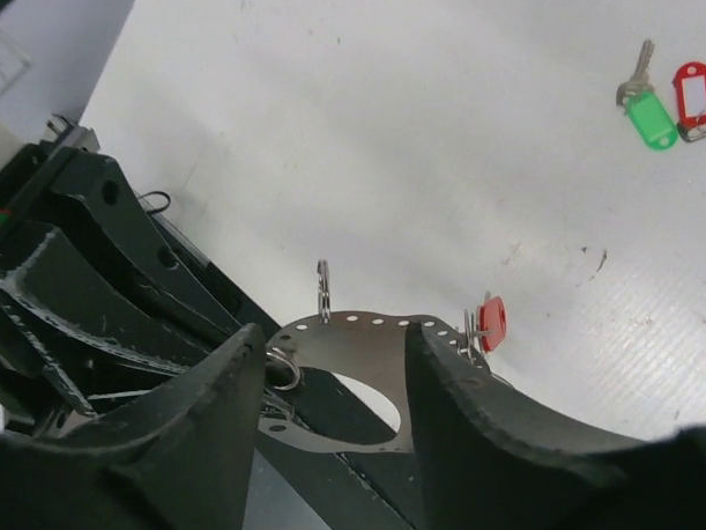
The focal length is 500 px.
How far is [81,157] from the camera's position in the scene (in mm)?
157

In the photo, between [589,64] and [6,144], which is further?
[589,64]

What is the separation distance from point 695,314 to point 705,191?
0.300 feet

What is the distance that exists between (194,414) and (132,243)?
0.11 metres

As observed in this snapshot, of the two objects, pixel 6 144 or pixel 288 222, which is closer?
pixel 6 144

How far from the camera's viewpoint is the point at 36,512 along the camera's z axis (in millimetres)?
42

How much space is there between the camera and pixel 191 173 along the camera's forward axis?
0.58m

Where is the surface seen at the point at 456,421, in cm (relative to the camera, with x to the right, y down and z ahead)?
(1.7, 2.6, 8.4)

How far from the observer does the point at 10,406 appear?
0.18 m

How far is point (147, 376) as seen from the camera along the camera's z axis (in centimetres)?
18.3

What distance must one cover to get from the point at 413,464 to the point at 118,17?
67.9 centimetres

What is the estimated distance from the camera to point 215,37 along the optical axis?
0.56 meters

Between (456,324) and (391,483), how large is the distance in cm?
16.7

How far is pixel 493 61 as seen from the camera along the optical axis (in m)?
0.44

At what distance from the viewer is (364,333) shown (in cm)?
18.8

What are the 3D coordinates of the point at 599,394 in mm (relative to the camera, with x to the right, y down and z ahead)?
(198, 104, 404)

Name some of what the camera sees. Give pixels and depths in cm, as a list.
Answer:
- green-tag key (647, 113): 38.7 cm

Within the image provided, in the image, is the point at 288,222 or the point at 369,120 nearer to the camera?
the point at 369,120
